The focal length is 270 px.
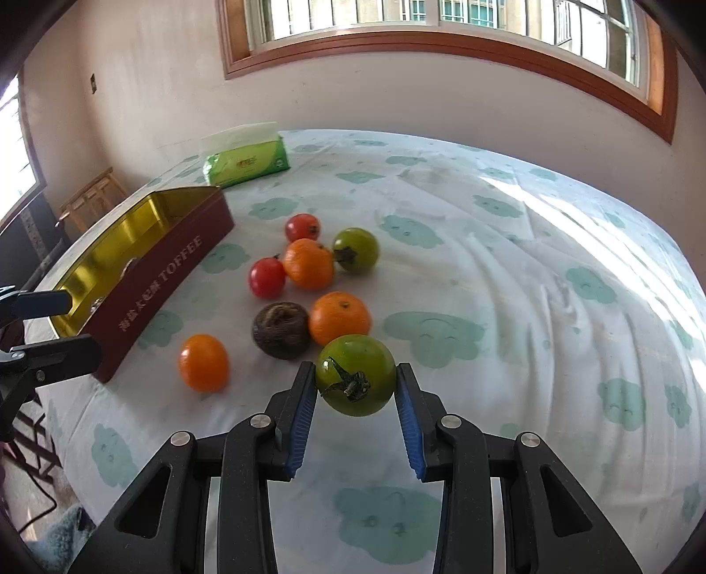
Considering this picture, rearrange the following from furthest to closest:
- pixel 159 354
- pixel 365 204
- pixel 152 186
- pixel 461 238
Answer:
pixel 152 186
pixel 365 204
pixel 461 238
pixel 159 354

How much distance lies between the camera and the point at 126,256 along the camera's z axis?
27.6cm

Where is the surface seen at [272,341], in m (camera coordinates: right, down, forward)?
(-0.049, 0.025, 0.157)

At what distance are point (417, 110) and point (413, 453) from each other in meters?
0.810

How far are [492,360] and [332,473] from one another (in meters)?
0.120

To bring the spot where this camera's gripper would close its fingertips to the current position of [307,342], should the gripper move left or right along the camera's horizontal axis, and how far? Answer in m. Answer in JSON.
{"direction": "left", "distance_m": 0.030}

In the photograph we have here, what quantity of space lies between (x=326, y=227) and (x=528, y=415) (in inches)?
9.45

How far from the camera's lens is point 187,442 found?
61 mm

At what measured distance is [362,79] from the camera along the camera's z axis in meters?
0.602

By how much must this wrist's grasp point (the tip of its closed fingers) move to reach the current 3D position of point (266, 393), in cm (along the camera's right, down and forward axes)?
(-5.5, 2.1, 2.5)

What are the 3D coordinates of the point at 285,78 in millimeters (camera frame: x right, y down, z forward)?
(-232, -746, 670)

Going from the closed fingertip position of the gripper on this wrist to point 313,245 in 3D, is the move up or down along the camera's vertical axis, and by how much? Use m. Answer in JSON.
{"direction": "up", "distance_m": 0.075}

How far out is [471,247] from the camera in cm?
23.5

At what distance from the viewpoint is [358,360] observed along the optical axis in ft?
0.343

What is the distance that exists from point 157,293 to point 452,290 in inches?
10.12

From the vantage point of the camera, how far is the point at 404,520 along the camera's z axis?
0.101 m

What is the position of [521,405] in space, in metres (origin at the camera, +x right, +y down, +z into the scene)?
(0.102, 0.065, 0.134)

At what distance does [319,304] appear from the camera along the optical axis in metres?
0.161

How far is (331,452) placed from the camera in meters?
0.129

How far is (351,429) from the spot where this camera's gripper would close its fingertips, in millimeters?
37

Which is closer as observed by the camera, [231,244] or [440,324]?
[440,324]

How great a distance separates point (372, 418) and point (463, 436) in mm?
81

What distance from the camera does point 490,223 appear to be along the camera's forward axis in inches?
10.37

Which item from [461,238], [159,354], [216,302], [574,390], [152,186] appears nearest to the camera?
[574,390]

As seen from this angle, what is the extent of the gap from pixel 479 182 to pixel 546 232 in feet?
0.433

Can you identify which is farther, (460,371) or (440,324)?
(440,324)
